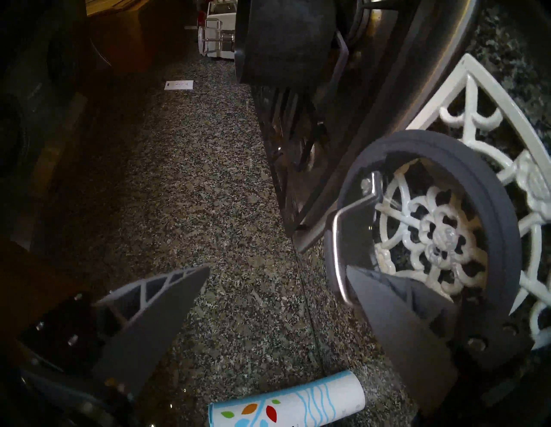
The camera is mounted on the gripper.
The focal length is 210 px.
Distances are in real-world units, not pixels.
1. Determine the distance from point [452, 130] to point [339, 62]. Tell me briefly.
About 0.142 metres apart.
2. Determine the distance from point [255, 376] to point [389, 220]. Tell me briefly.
About 0.375 metres apart.
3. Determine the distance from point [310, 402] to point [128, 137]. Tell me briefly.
About 0.785 metres apart.
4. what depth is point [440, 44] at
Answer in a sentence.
It's about 0.118 metres away.
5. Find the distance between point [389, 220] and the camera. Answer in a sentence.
Its depth is about 0.186 metres.
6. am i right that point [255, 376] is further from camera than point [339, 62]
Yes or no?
Yes.
